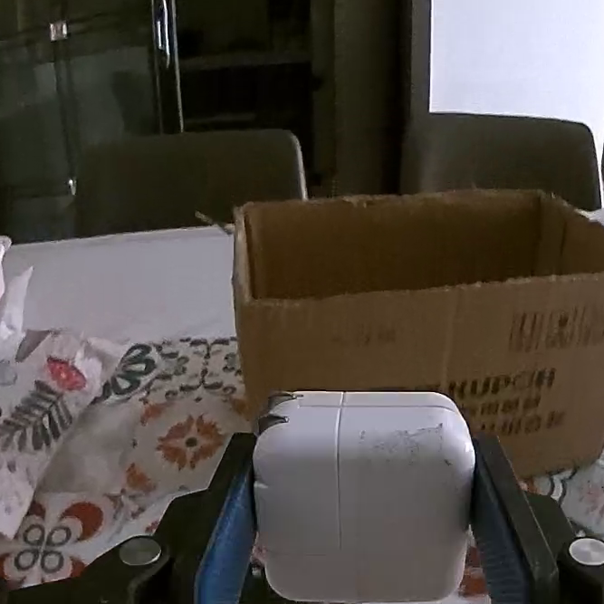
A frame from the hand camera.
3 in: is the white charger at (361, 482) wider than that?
no
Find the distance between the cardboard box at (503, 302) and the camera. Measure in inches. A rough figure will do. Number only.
11
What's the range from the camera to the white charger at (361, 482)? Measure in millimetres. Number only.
100
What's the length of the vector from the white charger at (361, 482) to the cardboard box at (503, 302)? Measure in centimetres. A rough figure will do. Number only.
18
